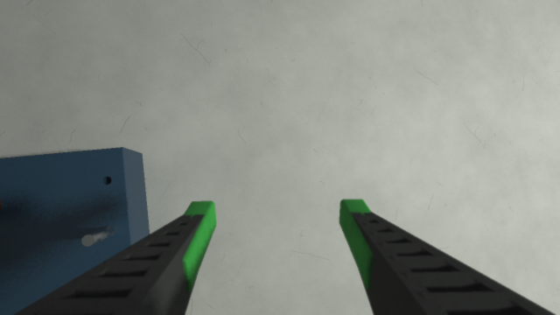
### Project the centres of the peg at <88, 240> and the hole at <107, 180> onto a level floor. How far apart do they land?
3.4 centimeters

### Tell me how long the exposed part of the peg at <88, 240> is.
3.0 centimeters

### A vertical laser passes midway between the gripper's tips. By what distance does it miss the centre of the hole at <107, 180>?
9.7 centimeters

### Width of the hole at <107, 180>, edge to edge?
0.6 centimeters

